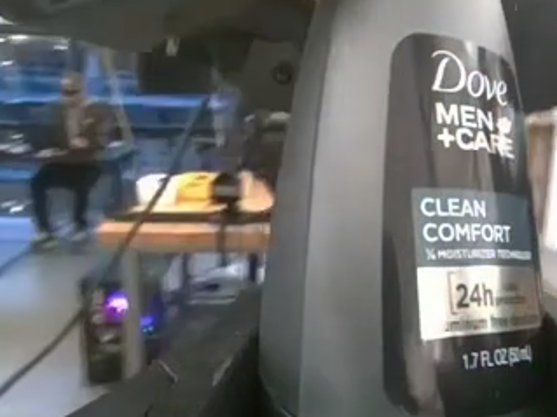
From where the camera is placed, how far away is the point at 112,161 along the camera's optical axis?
3.84 meters

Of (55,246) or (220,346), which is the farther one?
(55,246)

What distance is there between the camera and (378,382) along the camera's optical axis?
71mm

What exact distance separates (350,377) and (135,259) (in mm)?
1792

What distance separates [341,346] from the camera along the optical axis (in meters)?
0.07

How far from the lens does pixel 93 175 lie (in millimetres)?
3950

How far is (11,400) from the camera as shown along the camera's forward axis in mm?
2381

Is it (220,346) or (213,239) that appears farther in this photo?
(213,239)

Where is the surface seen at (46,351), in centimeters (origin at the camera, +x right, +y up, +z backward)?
(-105.4, -66.0, -273.4)

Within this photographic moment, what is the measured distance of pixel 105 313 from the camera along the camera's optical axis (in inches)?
92.23

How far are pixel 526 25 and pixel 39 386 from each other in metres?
2.68

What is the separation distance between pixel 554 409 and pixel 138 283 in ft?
6.14

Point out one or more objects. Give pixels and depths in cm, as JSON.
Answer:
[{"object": "white label", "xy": [481, 302], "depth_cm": 7.3}]

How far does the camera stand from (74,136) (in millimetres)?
3882

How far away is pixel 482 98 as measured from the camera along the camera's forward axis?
0.262ft

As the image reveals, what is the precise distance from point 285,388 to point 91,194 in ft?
13.46

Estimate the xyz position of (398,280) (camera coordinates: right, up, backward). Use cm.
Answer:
(1.6, -0.9, -7.3)
